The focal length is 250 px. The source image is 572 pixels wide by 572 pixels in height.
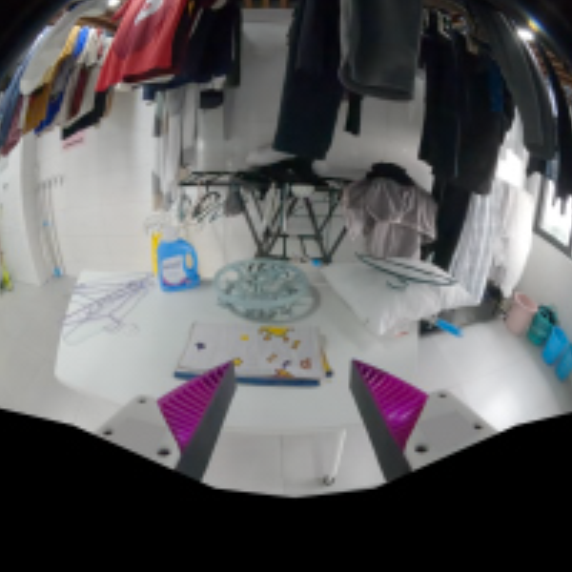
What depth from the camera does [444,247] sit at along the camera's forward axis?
139.0 cm

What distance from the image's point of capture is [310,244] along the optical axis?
1.880m

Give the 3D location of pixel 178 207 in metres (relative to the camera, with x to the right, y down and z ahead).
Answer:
(-0.582, -0.415, 1.216)

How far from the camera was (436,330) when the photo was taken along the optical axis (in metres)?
1.932

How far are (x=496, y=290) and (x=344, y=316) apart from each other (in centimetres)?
267.9

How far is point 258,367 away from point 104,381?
40.5 centimetres

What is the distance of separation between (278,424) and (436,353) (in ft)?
5.699

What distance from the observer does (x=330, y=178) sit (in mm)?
1666

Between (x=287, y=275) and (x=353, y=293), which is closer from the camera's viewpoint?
(x=353, y=293)

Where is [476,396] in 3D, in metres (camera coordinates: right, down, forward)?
(1.342, 0.823, 1.252)

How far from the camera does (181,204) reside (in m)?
1.221

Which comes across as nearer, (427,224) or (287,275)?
(287,275)

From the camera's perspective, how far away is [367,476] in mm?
910

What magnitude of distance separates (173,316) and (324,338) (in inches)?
18.48

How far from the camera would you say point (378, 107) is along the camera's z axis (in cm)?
145.3

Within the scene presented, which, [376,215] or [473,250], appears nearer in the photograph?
[376,215]

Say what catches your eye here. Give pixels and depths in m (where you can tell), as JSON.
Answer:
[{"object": "table", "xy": [90, 353], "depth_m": 0.519}, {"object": "drying rack", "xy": [267, 293]}]

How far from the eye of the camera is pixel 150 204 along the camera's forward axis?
1.758 metres
